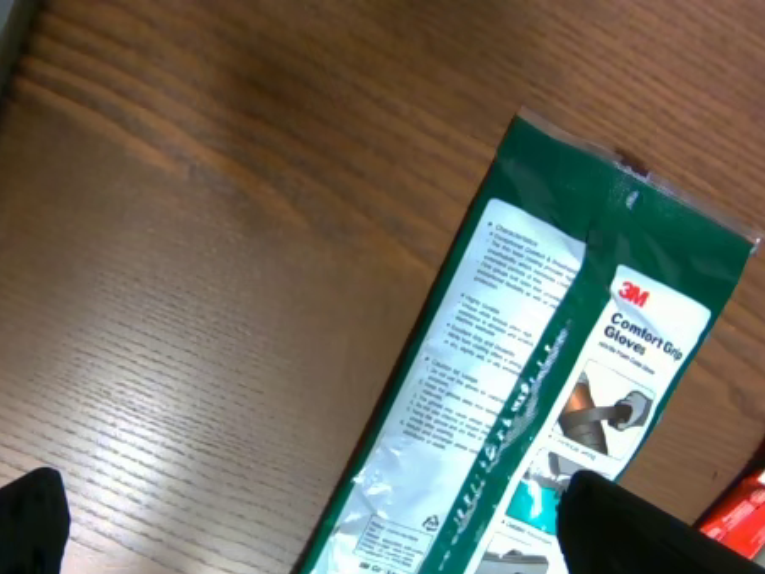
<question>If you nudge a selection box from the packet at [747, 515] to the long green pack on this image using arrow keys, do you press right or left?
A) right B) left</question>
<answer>B</answer>
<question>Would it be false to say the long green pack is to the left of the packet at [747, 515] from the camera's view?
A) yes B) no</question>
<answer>B</answer>
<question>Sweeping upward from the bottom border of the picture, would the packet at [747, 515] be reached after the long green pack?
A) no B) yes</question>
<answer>A</answer>
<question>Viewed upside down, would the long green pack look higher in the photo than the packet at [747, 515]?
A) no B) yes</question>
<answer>A</answer>
